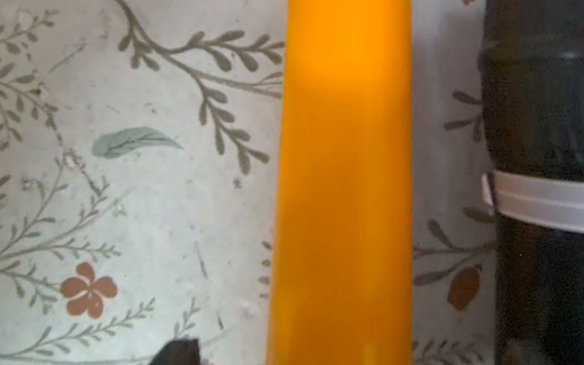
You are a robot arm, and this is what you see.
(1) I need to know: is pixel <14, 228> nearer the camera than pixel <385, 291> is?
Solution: No
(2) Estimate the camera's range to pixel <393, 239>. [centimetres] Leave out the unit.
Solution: 11.2
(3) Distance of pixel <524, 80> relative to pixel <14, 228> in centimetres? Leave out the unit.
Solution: 14.0
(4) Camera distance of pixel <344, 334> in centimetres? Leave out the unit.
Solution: 11.0
